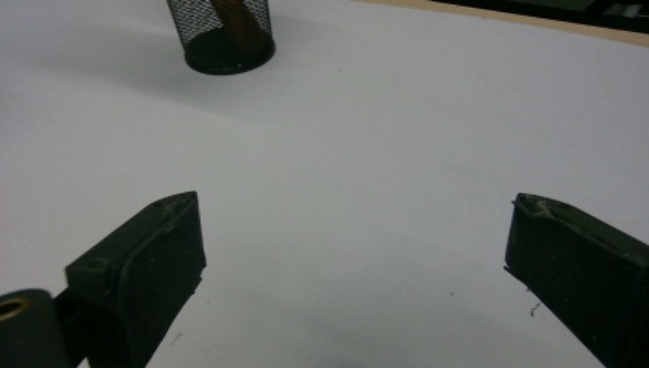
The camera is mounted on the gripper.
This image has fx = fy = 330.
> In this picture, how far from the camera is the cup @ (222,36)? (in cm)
26.2
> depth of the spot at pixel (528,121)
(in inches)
9.3
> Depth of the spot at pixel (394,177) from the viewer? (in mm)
204
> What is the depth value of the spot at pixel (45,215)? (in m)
0.188
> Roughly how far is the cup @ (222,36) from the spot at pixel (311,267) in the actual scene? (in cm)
19.9
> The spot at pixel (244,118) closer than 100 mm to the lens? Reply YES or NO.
NO.
